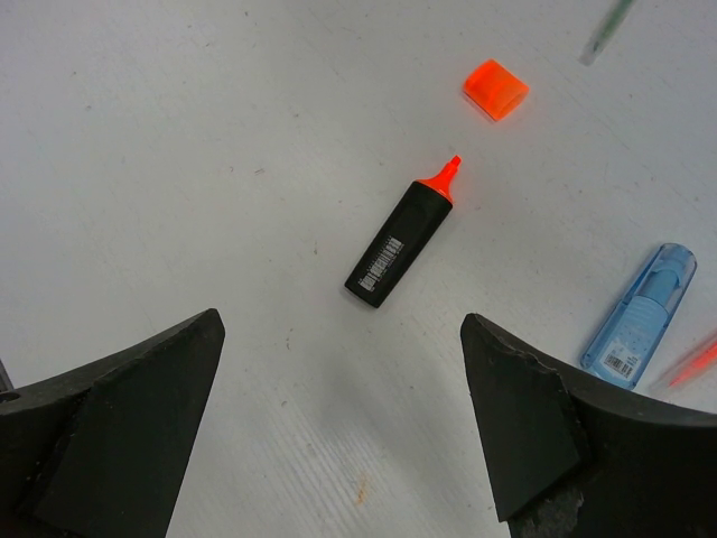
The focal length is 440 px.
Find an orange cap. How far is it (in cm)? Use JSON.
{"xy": [491, 86], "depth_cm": 26.3}
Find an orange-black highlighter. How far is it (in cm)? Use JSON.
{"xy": [424, 206], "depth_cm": 24.6}
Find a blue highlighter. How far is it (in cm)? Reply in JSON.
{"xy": [618, 355], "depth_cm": 21.7}
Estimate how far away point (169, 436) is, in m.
0.11
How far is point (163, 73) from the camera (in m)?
0.31
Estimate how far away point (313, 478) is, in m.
0.24
